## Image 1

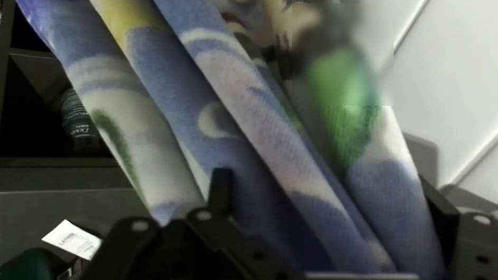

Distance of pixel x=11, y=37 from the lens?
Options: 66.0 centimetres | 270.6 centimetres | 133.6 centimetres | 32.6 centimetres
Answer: 66.0 centimetres
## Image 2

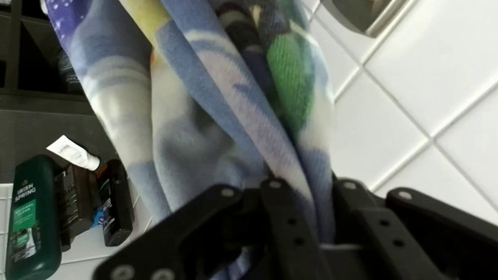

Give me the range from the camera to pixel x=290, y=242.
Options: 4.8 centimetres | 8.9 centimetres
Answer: 8.9 centimetres
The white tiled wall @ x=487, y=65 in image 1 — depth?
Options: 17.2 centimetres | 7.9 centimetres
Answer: 17.2 centimetres
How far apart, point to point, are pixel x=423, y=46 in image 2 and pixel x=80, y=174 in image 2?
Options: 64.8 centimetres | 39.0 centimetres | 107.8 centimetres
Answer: 64.8 centimetres
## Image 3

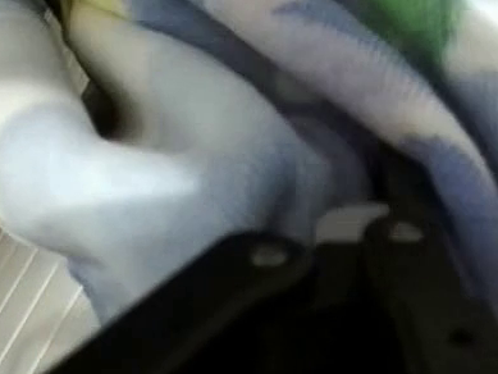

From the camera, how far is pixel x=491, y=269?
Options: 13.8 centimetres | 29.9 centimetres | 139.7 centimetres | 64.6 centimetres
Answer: 13.8 centimetres
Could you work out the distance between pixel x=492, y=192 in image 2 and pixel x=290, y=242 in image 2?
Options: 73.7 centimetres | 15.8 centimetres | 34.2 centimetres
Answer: 15.8 centimetres
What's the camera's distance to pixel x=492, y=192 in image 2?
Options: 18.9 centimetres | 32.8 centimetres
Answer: 18.9 centimetres
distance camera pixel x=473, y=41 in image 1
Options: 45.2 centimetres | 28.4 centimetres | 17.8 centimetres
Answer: 17.8 centimetres
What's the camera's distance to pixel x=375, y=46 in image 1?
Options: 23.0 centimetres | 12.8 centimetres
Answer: 23.0 centimetres
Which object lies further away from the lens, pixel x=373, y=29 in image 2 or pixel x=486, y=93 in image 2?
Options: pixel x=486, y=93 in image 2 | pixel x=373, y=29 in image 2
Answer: pixel x=373, y=29 in image 2
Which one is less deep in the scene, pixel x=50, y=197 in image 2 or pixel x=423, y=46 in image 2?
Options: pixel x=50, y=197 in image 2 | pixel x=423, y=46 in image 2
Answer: pixel x=423, y=46 in image 2
